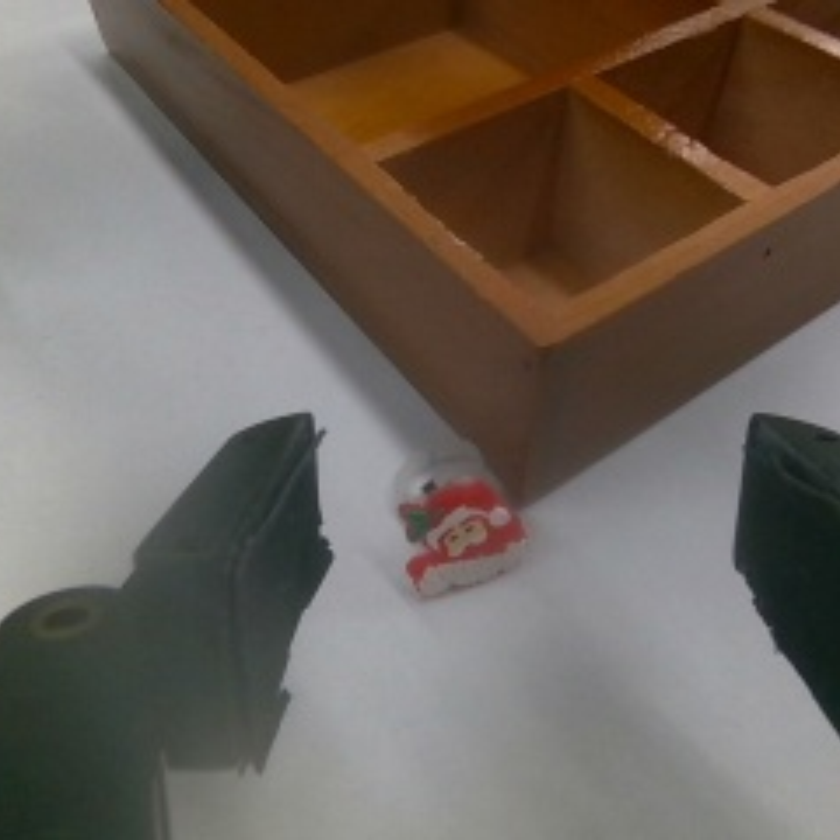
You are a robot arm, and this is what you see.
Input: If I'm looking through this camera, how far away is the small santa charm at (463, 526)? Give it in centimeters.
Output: 14.5 centimeters
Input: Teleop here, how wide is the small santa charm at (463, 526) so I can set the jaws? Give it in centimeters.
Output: 1.9 centimeters
